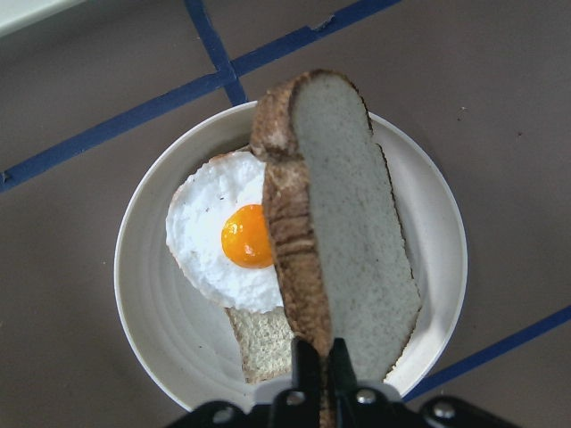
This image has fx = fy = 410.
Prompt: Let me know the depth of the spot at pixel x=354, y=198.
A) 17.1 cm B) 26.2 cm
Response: A

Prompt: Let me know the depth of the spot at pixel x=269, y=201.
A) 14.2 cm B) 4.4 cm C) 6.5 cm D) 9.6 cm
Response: A

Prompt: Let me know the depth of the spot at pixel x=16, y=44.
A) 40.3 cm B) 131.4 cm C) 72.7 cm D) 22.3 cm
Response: D

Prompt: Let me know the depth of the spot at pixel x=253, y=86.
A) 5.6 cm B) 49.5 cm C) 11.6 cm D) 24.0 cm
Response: D

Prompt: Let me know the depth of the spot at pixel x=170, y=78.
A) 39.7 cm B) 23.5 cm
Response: B

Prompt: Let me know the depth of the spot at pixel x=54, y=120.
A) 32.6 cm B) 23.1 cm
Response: B

